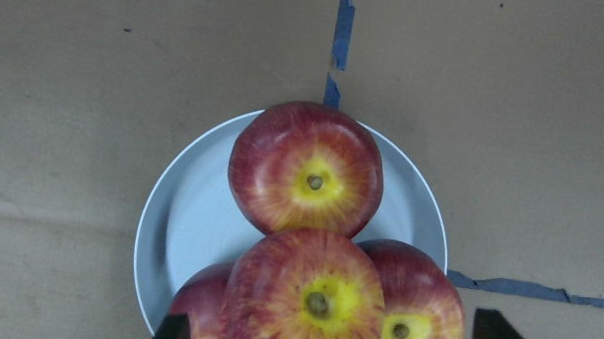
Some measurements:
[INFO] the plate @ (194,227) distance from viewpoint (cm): 28.0
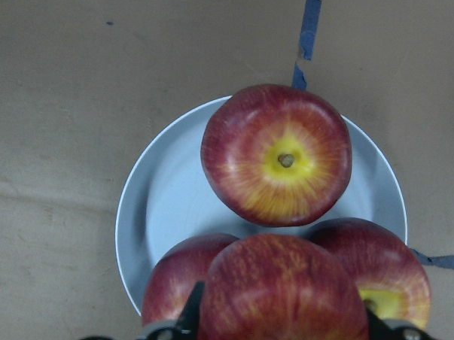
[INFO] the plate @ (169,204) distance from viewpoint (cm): 23.1
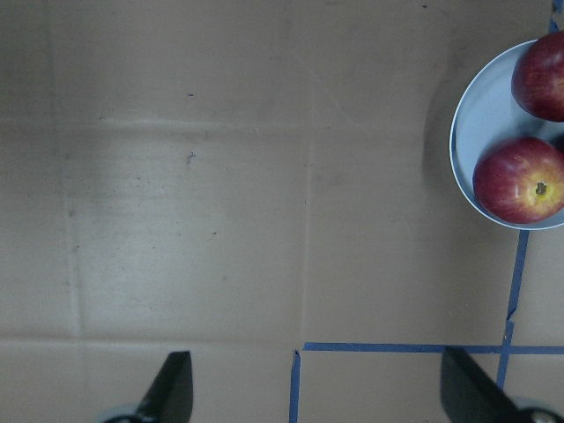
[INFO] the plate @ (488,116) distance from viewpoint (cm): 40.4
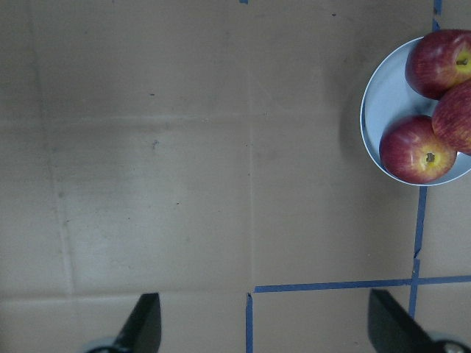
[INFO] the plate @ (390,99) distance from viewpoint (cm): 42.8
